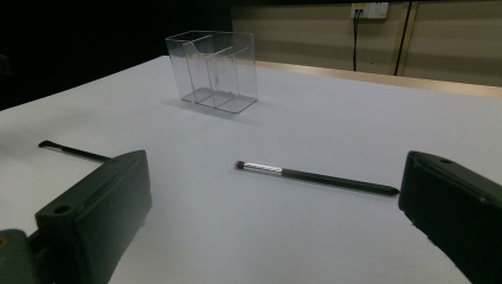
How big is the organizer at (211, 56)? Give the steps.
Actual span ≈ 12.5 cm
Opposite edges: (209, 31), (214, 108)
Span in pixels = √((214 − 209)² + (108 − 31)²) = 77 px
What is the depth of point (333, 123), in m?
0.327
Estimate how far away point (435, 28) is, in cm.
120.3
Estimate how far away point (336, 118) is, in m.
0.337
